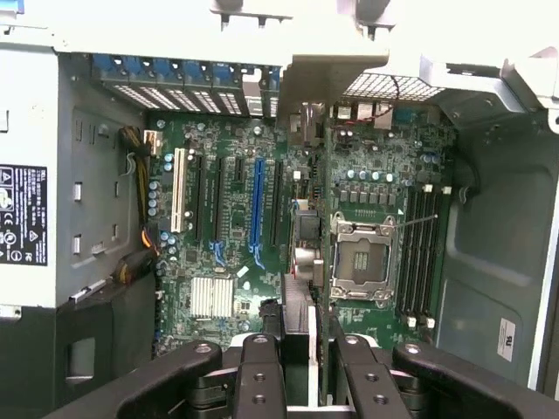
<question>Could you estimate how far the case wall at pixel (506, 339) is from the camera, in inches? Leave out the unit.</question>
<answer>10.7</answer>
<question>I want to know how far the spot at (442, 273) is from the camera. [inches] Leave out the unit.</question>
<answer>14.8</answer>
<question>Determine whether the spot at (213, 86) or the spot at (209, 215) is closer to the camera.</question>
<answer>spot at (213, 86)</answer>
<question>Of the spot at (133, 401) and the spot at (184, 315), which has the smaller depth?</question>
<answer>spot at (133, 401)</answer>
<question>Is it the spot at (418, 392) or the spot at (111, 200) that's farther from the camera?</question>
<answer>spot at (111, 200)</answer>
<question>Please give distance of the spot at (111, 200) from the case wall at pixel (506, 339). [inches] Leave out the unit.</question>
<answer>13.7</answer>
